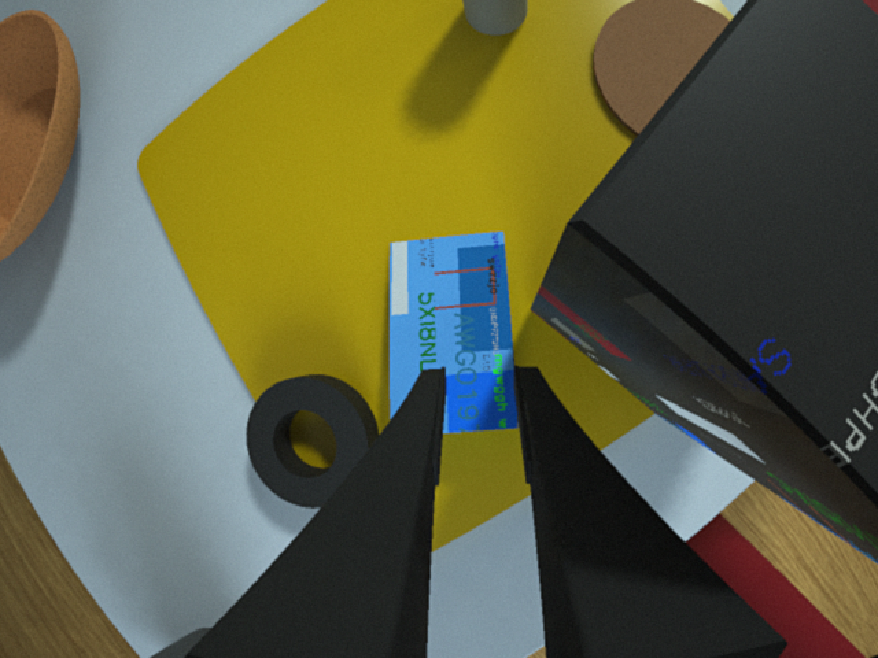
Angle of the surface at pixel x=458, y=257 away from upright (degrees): 72
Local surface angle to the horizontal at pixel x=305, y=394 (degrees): 0
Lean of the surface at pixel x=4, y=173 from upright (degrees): 90
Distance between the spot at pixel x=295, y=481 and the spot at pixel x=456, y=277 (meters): 0.120
